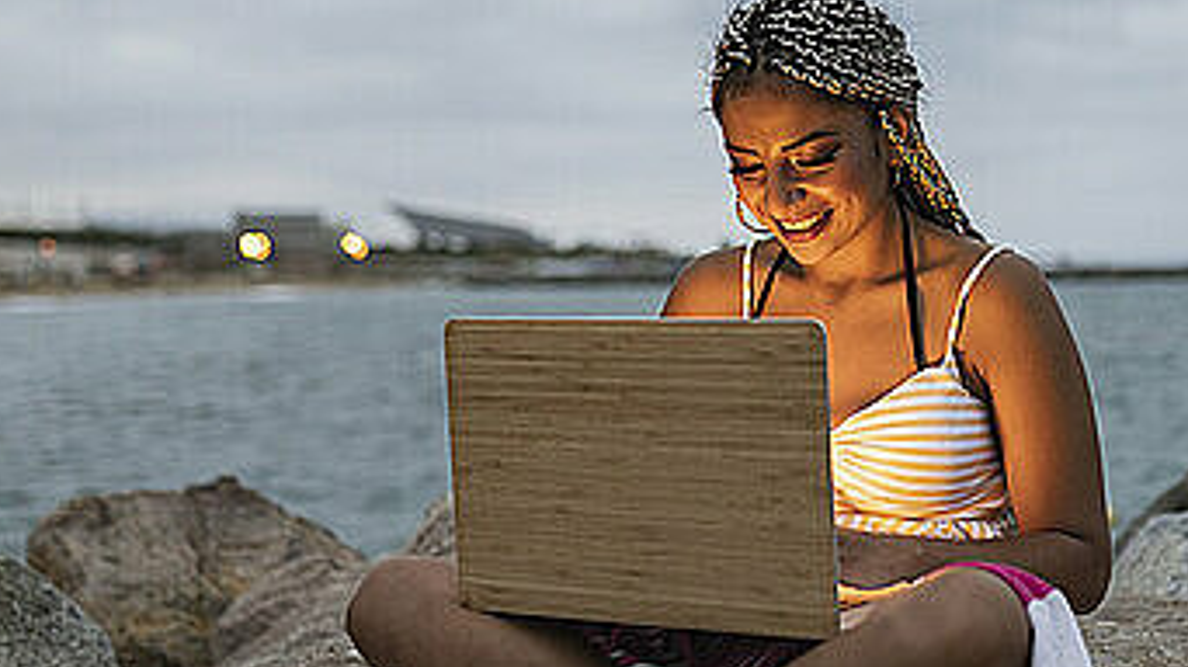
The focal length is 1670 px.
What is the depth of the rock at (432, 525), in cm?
707.4
